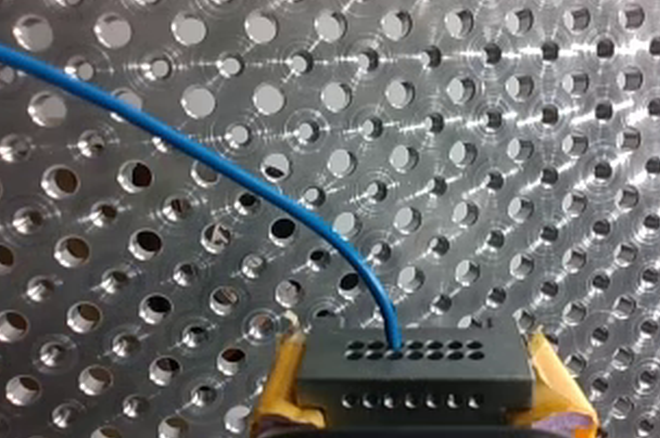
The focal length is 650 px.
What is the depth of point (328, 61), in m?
0.197
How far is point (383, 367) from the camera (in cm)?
12.2
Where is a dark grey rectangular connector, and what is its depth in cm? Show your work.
Location: (454, 380)
Edge pixels: (300, 374), (530, 374)
Size in pixels = 530 − 300 = 230 px
Physical size ≈ 4.2 cm
Depth = focal length × physical size / size in pixels = 650 × 4.2 / 230 = 11.9 cm
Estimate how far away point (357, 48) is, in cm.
19.8
